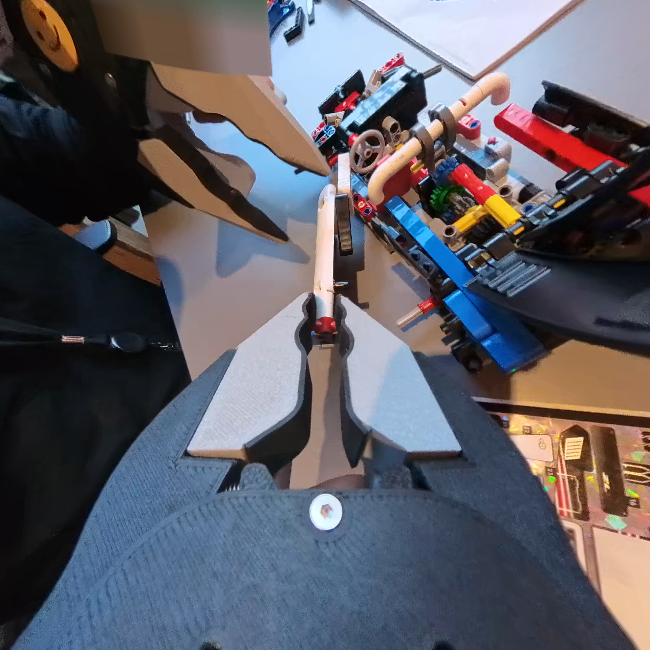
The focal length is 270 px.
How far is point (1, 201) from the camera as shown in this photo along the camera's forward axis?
0.262 meters

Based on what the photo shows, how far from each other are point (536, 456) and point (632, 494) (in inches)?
1.25

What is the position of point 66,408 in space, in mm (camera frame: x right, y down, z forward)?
(-196, 63, 206)

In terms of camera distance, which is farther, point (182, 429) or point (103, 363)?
point (103, 363)

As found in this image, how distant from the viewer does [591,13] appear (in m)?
0.176

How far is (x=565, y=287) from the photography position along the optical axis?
0.231 feet

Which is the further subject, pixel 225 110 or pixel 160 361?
pixel 160 361

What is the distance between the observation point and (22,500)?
7.37 inches

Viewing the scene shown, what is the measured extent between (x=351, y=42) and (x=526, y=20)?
16.5cm

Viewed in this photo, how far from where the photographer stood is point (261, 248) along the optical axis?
259mm

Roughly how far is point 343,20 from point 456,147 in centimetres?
26.2

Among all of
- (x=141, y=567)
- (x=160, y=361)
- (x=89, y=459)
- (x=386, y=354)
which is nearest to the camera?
(x=141, y=567)

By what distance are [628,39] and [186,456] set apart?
0.307 meters

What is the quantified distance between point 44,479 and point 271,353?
0.230 meters

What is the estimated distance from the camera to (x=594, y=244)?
9.5 cm

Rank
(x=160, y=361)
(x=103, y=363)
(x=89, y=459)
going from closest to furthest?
(x=89, y=459) < (x=103, y=363) < (x=160, y=361)

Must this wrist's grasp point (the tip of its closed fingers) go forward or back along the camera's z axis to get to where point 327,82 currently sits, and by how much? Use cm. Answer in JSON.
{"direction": "forward", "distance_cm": 13.1}

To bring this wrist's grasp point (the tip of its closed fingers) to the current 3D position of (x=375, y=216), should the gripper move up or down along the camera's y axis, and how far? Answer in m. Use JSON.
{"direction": "up", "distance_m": 0.062}

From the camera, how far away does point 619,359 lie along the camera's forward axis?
12.4 centimetres

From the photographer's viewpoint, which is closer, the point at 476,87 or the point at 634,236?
the point at 634,236

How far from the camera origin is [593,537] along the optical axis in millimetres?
112

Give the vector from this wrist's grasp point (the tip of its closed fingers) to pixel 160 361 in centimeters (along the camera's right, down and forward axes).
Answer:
(-16.0, 4.9, 11.3)

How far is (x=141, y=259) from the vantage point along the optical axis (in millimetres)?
1023

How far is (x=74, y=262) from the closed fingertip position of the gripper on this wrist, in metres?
0.290

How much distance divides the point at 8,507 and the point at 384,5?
0.524m

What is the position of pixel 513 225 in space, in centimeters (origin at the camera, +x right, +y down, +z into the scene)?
(7.6, -4.0, 11.0)

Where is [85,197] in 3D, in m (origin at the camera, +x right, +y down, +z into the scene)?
(-0.303, -0.161, 0.345)
